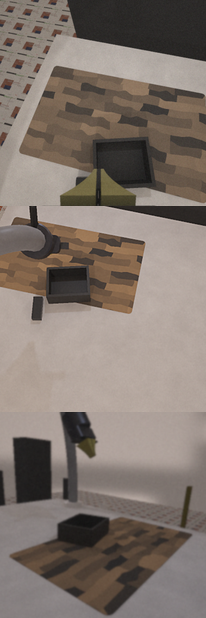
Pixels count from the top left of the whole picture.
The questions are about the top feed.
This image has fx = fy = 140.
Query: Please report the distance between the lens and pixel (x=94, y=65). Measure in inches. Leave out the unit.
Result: 18
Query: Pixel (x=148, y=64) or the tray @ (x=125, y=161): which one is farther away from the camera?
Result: pixel (x=148, y=64)
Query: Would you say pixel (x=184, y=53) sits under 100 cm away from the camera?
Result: Yep
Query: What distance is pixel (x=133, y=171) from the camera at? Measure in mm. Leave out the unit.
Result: 332
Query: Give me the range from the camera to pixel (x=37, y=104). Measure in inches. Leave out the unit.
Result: 16
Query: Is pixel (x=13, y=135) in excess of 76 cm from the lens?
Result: Nope
